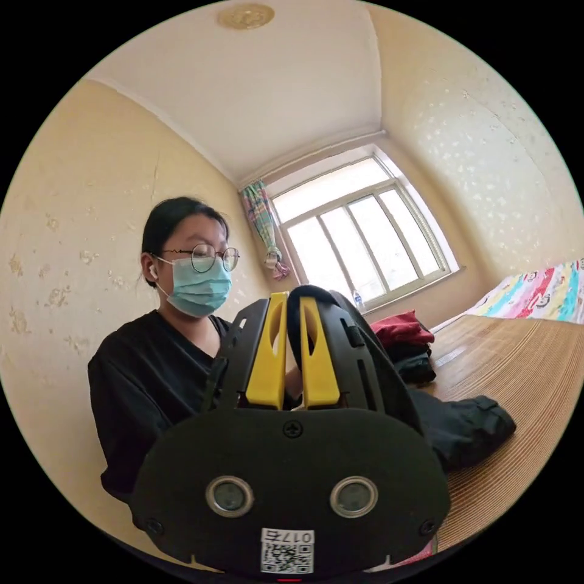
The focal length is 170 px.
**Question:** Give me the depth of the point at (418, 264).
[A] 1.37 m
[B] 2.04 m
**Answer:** B

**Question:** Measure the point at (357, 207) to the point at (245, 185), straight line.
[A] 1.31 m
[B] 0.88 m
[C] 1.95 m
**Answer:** C

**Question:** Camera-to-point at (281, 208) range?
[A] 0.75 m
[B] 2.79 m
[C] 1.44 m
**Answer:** B

